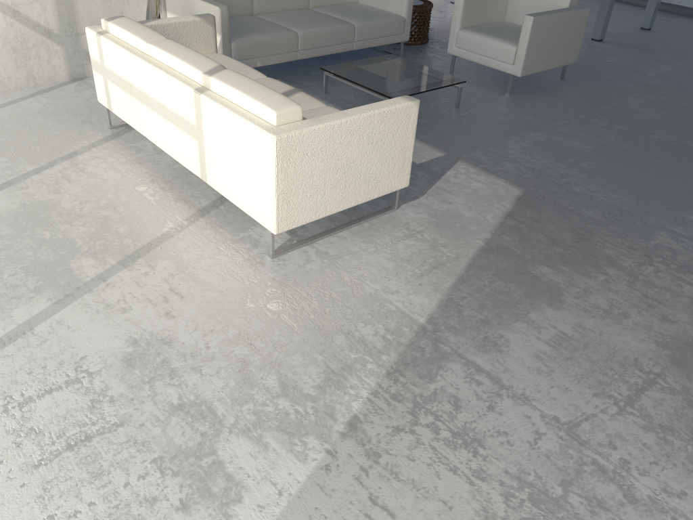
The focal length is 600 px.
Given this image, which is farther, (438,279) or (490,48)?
(490,48)

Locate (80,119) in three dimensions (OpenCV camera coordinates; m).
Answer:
(-1.68, -0.89, 3.80)

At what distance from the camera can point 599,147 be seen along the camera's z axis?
3.91 meters

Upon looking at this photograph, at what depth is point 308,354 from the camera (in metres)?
2.15

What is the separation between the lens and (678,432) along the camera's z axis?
195cm

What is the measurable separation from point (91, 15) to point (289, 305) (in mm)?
3143

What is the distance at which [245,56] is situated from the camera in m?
4.28

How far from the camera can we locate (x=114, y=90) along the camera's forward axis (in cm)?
337

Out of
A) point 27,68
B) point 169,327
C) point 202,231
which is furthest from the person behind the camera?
point 27,68

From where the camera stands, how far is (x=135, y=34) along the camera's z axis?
10.2 feet

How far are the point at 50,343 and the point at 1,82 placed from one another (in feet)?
9.25

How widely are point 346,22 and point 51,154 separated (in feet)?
8.44

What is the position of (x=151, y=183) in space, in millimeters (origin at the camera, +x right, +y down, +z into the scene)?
(-1024, -403, 3147)

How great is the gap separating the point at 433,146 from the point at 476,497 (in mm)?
2490

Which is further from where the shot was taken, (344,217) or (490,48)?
(490,48)

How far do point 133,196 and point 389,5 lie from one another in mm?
3246

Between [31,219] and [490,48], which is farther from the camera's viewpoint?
[490,48]

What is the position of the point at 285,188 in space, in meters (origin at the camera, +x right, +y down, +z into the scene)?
(-0.25, -0.29, 2.42)

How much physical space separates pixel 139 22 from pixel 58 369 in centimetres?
236

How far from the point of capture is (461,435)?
74.2 inches

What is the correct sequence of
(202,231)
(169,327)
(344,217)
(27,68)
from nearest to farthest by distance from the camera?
(169,327), (202,231), (344,217), (27,68)

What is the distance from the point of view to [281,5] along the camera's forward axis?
4972 millimetres

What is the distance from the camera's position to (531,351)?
2.23 metres
